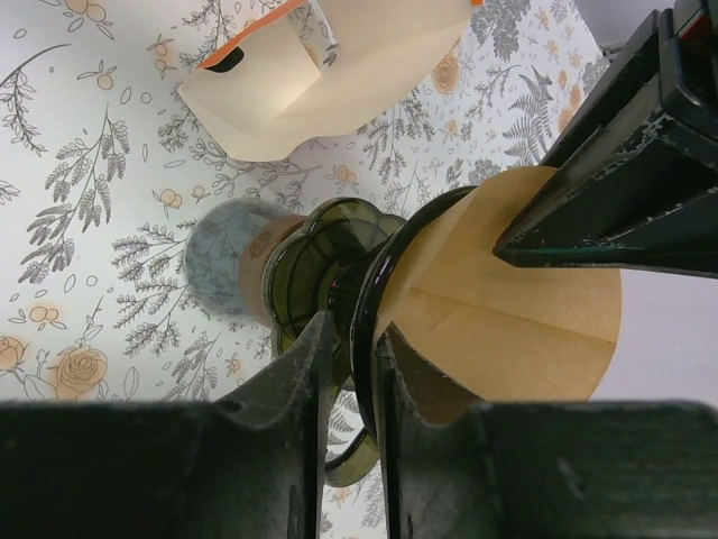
> If y increases upward from the bottom of the image, is the y of the tan-brown paper coffee filter located at 517,334 minus the y of the thin tan paper cone filter located at 393,39 positive or negative?
negative
> In the camera view, does sliding the thin tan paper cone filter located at 393,39 away from the tan-brown paper coffee filter located at 517,334 mean moving it right or left?
left
> In which direction, left or right, would the tan-brown paper coffee filter located at 517,334 travel across the frame if it were taken away from the middle?
right
> Using screen coordinates where y increases downward, is the dy needed to move a cursor from the tan-brown paper coffee filter located at 517,334 to the thin tan paper cone filter located at 393,39 positive or negative?
negative
